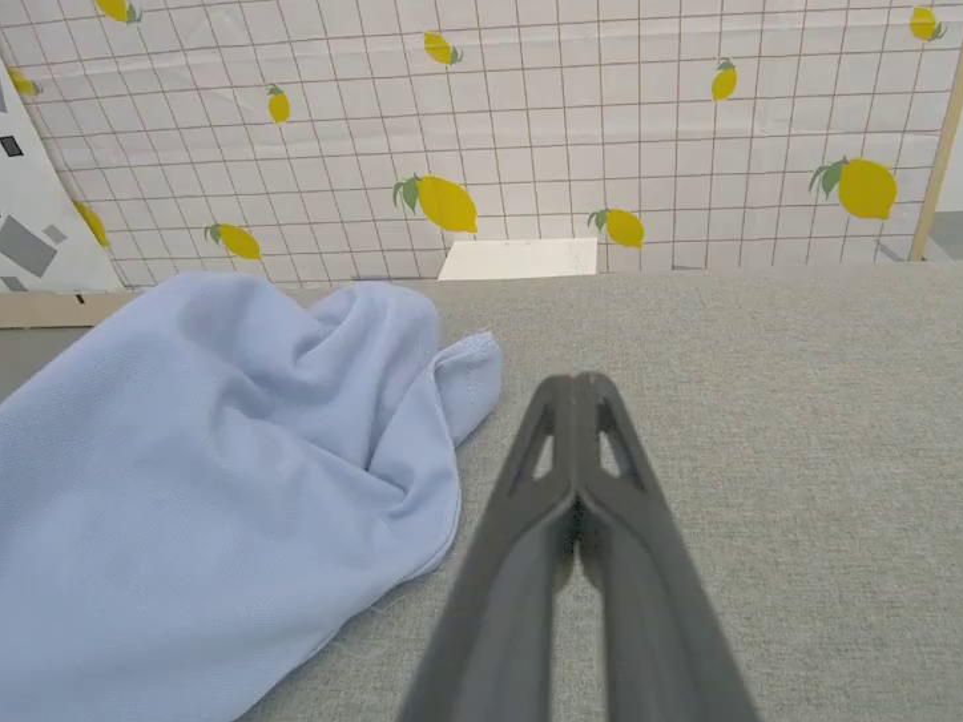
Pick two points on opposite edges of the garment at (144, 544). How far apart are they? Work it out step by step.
True size ≈ 12.8 cm
Opposite edges: (23, 386), (261, 696)
Size in pixels = √((261 - 23)² + (696 - 386)²) = 391 px
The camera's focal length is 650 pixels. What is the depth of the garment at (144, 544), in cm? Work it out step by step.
Depth = focal length × true size / size in pixels = 650 × 12.8 / 391 = 21.3 cm
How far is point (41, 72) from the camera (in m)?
0.873
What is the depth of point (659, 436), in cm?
30.6
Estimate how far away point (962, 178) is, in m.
1.069
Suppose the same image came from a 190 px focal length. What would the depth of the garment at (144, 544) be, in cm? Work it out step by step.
Depth = focal length × true size / size in pixels = 190 × 12.8 / 391 = 6.2 cm
